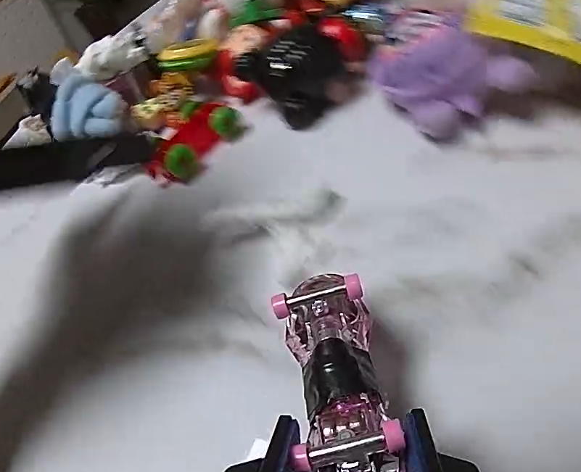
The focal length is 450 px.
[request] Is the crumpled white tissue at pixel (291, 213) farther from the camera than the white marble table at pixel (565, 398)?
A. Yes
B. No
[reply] A
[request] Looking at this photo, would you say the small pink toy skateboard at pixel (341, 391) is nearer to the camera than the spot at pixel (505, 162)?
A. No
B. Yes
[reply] B
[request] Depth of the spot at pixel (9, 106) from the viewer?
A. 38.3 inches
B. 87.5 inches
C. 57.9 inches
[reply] B
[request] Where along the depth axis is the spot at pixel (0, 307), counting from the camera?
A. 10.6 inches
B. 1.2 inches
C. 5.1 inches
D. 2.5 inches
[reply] A
